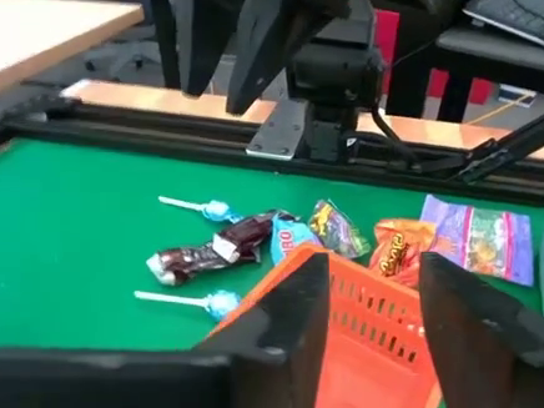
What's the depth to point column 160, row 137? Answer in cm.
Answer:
Approximately 48 cm.
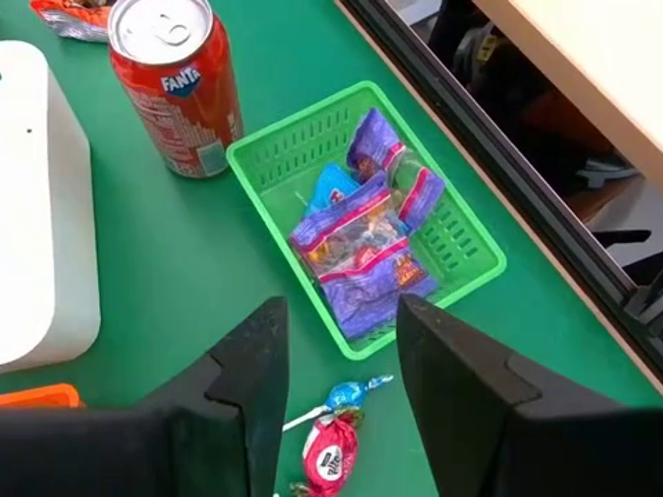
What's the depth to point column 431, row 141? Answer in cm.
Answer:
Approximately 36 cm.
